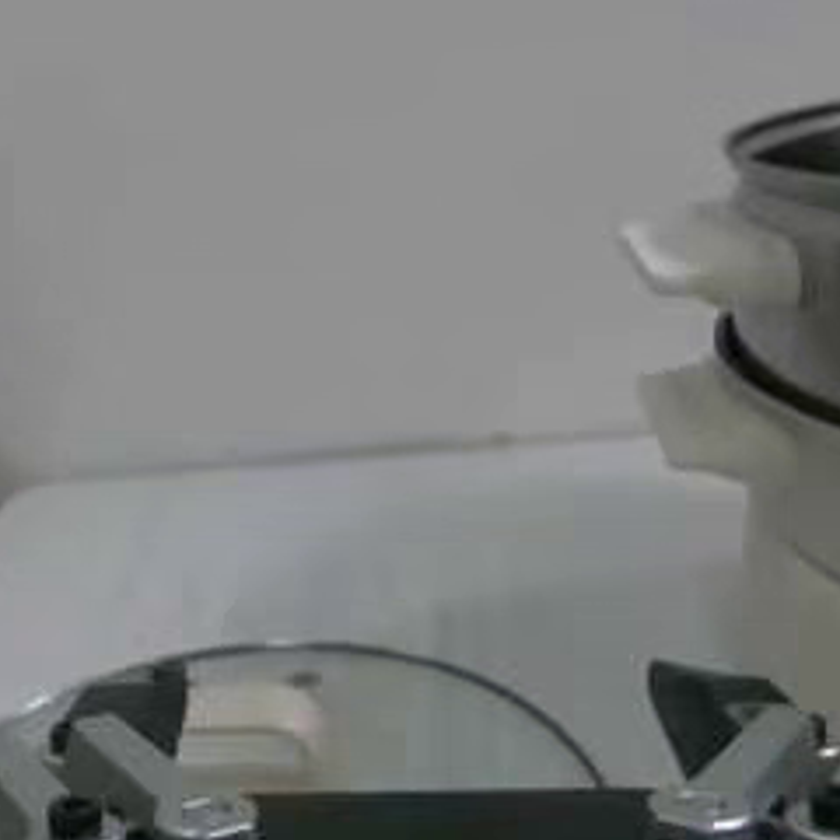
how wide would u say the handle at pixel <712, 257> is 55 millimetres
